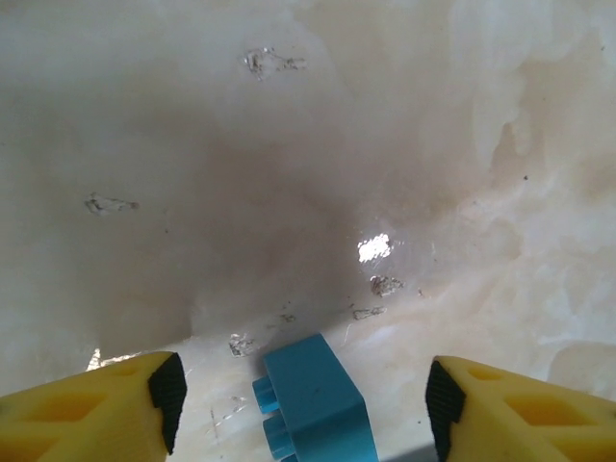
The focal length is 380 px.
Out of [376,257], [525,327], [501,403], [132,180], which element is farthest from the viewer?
[525,327]

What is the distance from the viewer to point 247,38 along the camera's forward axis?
90 millimetres

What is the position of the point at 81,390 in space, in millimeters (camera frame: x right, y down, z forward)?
(-42, 29, 71)

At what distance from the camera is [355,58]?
97 millimetres

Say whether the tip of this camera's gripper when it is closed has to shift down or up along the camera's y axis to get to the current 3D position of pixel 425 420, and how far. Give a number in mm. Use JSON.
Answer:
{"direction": "down", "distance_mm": 34}

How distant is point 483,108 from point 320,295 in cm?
7.3

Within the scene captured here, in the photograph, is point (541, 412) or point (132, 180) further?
point (132, 180)

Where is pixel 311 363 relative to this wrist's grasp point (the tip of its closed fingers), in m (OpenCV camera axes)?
(0.002, 0.002, 0.012)

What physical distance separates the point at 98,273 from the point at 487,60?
0.395 feet

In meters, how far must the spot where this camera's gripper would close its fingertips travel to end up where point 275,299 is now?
0.024

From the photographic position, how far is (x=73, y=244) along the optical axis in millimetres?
93

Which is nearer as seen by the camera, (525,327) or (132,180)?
(132,180)

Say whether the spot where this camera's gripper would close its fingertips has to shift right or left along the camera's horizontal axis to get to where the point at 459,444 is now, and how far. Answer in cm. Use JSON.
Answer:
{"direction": "right", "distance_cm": 3.1}

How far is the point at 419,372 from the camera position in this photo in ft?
0.431

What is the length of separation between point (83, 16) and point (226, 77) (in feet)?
0.105

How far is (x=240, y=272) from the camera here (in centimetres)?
10.5

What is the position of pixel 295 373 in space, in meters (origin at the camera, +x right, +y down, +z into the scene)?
(-0.002, 0.038, 0.103)

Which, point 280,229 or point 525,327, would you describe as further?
point 525,327

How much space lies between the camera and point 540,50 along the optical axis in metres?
0.109

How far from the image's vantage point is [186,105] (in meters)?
0.090

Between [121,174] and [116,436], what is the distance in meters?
0.057

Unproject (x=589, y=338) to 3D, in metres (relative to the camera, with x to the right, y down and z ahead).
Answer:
(0.114, 0.041, 0.148)

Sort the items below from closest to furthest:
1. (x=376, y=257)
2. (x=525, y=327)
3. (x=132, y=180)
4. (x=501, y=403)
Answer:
(x=501, y=403)
(x=132, y=180)
(x=376, y=257)
(x=525, y=327)

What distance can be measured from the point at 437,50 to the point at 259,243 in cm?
7.1

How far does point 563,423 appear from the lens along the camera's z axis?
67 mm

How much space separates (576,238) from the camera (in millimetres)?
132

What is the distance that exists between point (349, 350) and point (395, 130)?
0.227 feet
